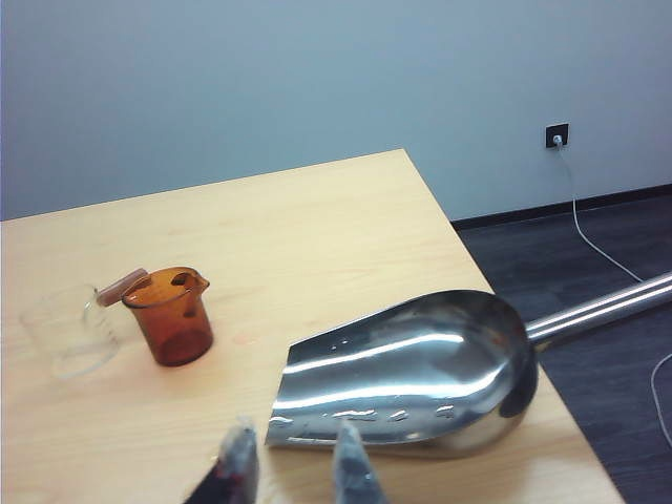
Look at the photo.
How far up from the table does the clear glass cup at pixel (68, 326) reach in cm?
5.1 cm
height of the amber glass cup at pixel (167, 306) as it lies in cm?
5.9 cm
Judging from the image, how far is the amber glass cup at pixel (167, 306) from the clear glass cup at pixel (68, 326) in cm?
8.9 cm
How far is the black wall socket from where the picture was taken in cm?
189.2 cm
